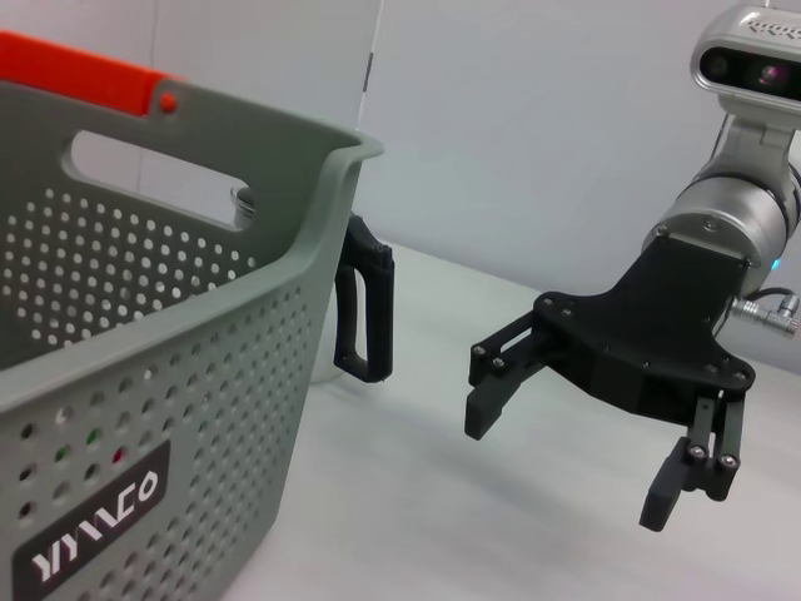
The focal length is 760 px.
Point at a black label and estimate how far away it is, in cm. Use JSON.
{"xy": [51, 557], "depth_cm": 18.8}
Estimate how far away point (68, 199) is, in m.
0.40
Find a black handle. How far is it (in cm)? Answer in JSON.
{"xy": [368, 257], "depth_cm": 48.4}
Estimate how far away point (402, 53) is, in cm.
87.2
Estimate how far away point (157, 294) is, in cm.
40.1
